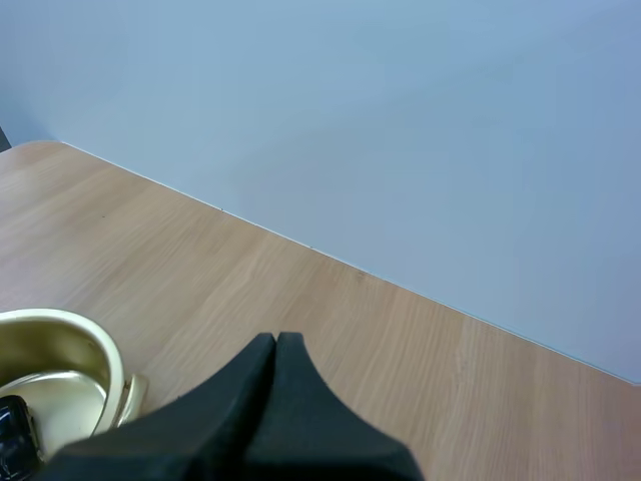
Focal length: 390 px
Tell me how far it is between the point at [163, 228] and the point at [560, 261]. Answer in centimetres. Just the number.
44.4
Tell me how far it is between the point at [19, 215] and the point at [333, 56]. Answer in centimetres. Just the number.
43.0
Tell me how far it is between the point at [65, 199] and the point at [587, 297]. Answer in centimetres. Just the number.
61.7
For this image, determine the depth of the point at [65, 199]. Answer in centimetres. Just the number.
50.6
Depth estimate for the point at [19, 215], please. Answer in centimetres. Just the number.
47.6
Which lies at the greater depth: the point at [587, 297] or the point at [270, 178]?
point at [270, 178]
